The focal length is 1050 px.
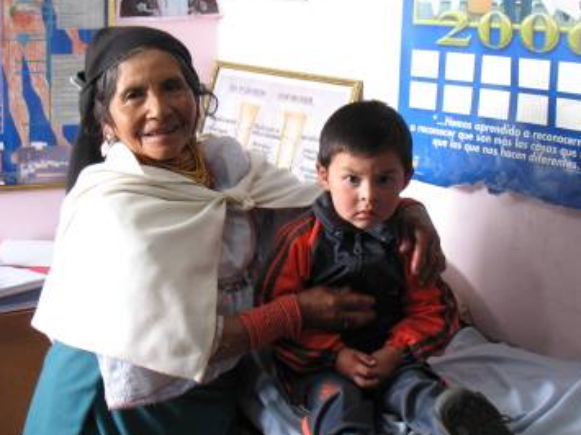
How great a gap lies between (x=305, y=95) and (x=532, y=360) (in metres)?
0.99

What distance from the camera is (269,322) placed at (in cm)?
177

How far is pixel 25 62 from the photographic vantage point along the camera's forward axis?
2.86 meters

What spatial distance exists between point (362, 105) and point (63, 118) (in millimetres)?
1333

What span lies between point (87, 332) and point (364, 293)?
1.60 ft

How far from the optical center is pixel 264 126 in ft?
9.12

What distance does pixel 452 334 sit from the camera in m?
1.88

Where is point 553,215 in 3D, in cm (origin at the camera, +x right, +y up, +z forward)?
(51, 0, 203)

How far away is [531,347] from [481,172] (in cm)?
37

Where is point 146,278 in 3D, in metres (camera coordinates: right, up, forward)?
(-0.23, -0.10, 1.70)

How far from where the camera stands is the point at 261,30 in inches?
113

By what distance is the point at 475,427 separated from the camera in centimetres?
155

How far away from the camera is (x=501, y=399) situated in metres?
1.80

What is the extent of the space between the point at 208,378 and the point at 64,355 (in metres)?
0.28

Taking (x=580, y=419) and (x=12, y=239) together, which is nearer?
(x=580, y=419)

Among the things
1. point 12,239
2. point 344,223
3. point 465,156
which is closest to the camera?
point 344,223

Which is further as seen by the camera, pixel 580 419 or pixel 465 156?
pixel 465 156

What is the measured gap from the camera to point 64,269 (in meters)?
1.81

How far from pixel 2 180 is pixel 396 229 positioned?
1.40 m

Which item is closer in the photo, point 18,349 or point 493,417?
point 493,417

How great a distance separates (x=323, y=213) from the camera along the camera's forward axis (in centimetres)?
185

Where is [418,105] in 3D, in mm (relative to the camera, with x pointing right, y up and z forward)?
(276, 242, 2287)

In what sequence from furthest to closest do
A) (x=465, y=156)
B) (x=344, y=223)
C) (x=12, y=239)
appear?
(x=12, y=239)
(x=465, y=156)
(x=344, y=223)
